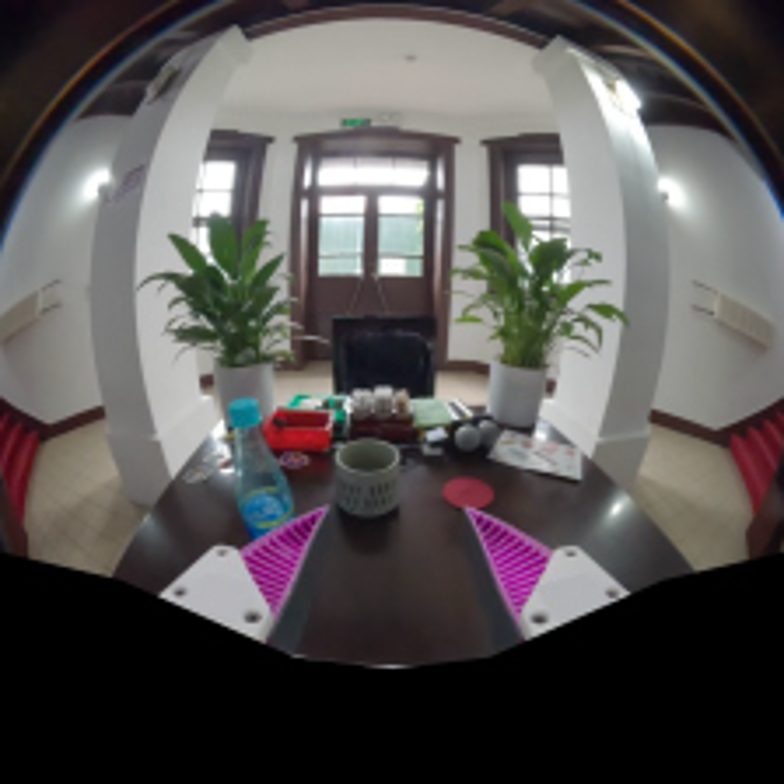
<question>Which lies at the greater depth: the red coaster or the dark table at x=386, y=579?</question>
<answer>The red coaster.</answer>
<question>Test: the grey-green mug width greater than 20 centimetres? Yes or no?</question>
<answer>No.</answer>
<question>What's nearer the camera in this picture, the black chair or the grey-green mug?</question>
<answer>The grey-green mug.</answer>
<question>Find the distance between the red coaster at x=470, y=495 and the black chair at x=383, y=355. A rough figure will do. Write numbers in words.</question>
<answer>Seventy-five centimetres.</answer>
